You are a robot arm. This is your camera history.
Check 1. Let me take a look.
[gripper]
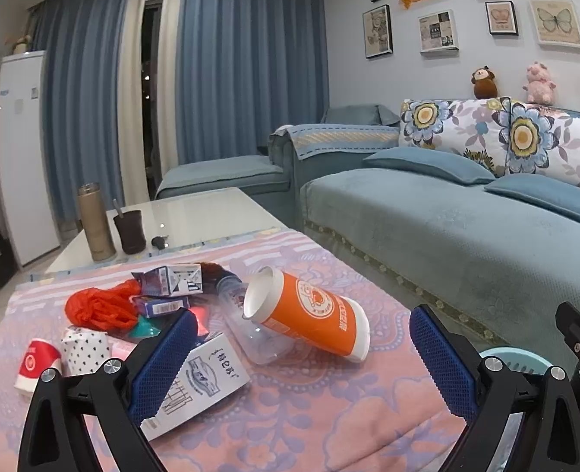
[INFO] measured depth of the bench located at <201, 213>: 843 millimeters
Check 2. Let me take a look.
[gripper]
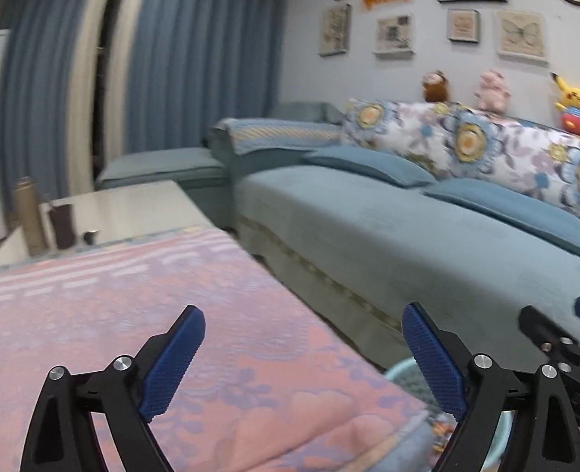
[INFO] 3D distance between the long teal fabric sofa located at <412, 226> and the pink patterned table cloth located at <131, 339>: 637 millimeters
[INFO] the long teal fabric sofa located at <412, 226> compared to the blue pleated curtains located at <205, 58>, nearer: the long teal fabric sofa
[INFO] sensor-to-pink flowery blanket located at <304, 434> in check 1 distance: 180 millimeters
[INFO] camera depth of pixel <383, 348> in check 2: 646 millimeters
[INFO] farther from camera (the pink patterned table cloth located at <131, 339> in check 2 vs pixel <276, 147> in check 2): pixel <276, 147> in check 2
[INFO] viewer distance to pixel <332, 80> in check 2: 1828 millimeters
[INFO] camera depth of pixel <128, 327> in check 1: 270 millimeters
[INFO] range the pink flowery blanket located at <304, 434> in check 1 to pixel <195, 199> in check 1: 1018 millimeters
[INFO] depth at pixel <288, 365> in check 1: 261 millimeters
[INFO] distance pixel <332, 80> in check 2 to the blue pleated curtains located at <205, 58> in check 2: 1175 millimeters
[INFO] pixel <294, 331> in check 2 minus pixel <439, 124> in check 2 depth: -652 millimeters
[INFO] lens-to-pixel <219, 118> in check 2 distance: 2237 millimeters
